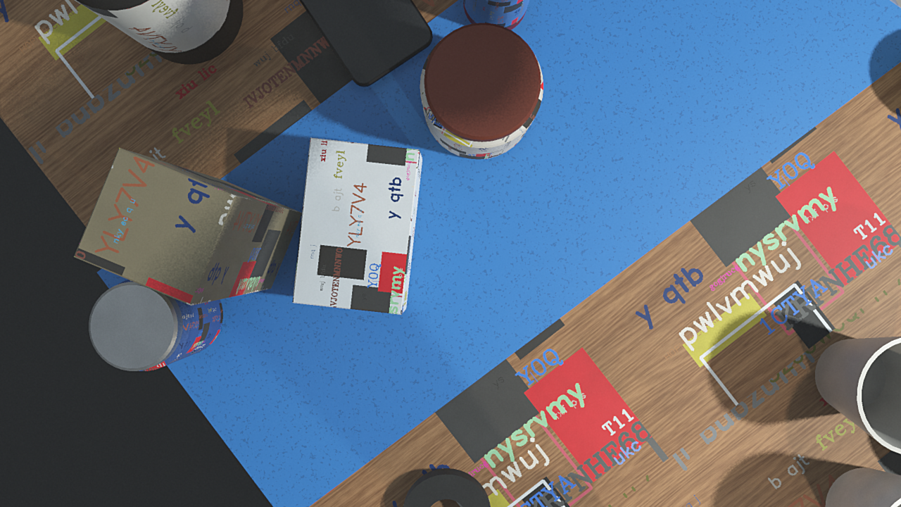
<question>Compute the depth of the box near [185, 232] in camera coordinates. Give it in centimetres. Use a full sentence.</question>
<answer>The scene depth at the box near [185, 232] is 47.5 centimetres.</answer>
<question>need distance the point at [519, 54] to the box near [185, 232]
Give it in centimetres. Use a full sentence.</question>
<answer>The box near [185, 232] lies at a distance from the point at [519, 54] of about 25.6 centimetres.</answer>
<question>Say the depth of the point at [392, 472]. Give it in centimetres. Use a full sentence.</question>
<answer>From the lens, the point at [392, 472] is about 69.0 centimetres away.</answer>
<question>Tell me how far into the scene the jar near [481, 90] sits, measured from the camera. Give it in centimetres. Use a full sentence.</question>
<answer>Looking through the camera, the jar near [481, 90] is about 58.7 centimetres away.</answer>
